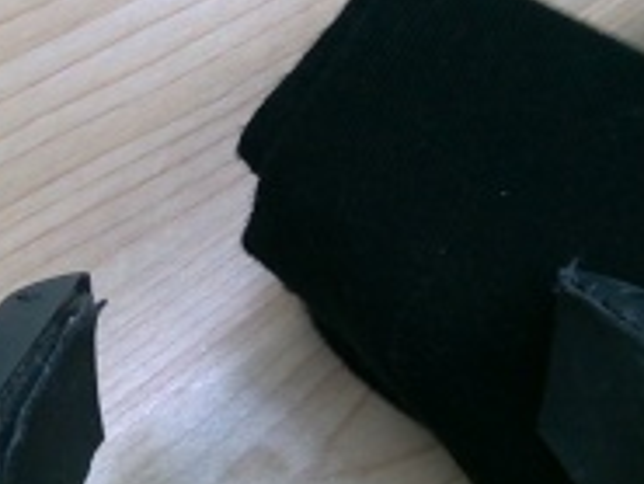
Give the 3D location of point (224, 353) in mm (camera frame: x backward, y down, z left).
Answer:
(-138, 21, 18)

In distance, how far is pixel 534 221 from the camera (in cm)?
10.3

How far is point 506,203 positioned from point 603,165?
1.3 centimetres

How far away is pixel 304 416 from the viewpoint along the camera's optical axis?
0.439 feet

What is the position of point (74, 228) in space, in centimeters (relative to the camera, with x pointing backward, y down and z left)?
(-14.6, -0.3, 4.9)

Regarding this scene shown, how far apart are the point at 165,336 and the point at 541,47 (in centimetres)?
7.9

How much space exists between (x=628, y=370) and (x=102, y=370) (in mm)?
88

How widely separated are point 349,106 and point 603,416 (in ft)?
0.167

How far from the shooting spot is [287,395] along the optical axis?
0.135 m

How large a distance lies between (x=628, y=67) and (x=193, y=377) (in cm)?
8.5

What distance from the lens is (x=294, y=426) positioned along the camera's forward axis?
0.435 feet

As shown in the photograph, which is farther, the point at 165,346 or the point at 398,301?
the point at 165,346

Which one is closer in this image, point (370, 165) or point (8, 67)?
point (370, 165)

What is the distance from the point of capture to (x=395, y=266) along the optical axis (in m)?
0.113

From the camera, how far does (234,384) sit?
135 mm

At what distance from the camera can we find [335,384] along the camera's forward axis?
0.137m

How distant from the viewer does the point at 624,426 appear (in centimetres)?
8.2

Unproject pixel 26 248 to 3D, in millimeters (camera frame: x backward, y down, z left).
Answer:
(-142, 1, 58)

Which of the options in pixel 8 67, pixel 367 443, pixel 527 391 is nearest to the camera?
pixel 527 391

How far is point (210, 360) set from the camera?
0.448 feet

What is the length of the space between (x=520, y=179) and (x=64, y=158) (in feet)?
0.308

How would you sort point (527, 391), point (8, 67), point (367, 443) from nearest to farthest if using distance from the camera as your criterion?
point (527, 391) → point (367, 443) → point (8, 67)

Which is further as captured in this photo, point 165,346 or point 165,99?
point 165,99
